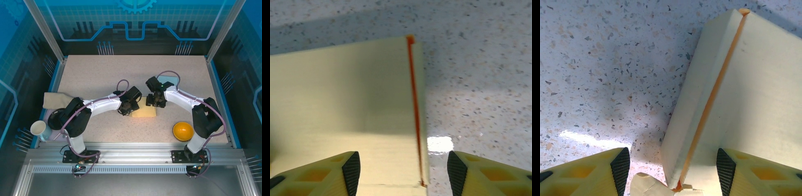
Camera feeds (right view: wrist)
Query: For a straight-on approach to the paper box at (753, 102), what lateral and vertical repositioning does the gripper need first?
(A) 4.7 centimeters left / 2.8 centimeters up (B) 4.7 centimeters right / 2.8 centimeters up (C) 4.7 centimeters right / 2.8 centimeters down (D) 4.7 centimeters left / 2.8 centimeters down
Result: B
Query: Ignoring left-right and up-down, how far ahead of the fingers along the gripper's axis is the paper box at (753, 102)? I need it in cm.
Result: 1.5 centimeters
